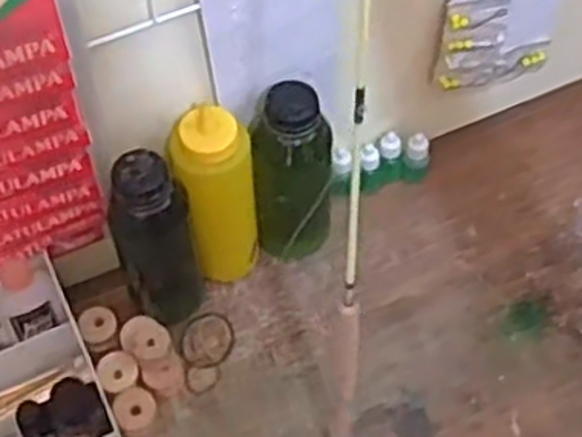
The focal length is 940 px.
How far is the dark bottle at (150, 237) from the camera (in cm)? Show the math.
Opposite edges: (135, 148), (171, 327)
Real span ≈ 14.4 cm
Span in pixels = sqrt((171 - 135)^2 + (327 - 148)^2) = 183 px
Distance = focal length * real span / span in pixels = 940 * 14.4 / 183 = 74.0 cm
